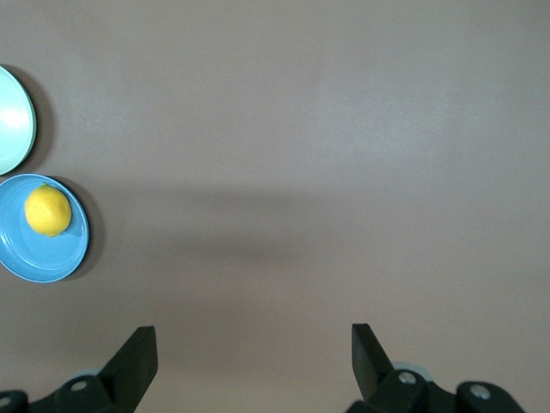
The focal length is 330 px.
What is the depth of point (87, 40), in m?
0.553
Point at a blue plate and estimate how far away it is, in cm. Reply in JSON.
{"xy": [64, 255], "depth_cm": 60.2}
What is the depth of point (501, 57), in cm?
48.1
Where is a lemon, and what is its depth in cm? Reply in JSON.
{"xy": [48, 210], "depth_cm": 54.6}
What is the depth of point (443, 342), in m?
0.553
